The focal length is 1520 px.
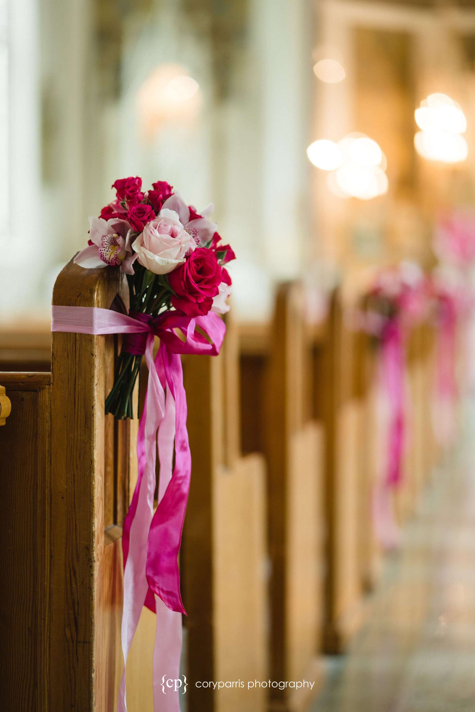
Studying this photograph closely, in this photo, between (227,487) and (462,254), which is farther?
(462,254)

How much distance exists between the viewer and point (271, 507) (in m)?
4.34

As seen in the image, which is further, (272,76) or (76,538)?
(272,76)

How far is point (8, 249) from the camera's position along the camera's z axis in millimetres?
9758

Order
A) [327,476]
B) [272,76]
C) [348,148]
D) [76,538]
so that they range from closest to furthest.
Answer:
[76,538], [327,476], [272,76], [348,148]

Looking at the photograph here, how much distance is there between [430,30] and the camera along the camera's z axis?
16.7m

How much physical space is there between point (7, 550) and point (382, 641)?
10.4 ft

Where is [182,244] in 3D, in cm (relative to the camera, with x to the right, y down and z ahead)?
(-8, -17, 228)

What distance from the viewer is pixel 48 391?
7.68ft

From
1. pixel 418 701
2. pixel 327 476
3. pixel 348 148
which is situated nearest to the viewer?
pixel 418 701

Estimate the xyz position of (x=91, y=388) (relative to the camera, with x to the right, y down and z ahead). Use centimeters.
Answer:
(-22, 5, 230)

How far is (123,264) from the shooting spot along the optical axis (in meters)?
2.36

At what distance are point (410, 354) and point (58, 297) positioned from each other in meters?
6.76

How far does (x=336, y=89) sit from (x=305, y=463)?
36.6 ft

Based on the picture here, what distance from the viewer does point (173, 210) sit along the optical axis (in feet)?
7.93

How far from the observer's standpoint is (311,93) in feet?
47.1

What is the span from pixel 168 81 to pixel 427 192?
5.21 m

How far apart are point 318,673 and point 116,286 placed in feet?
8.87

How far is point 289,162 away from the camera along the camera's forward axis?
45.4ft

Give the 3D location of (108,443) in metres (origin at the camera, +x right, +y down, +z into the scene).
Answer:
(-0.21, 0.15, 2.51)

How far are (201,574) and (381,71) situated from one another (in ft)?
45.3

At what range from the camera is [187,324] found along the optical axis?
239 centimetres

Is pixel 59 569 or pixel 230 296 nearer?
pixel 59 569
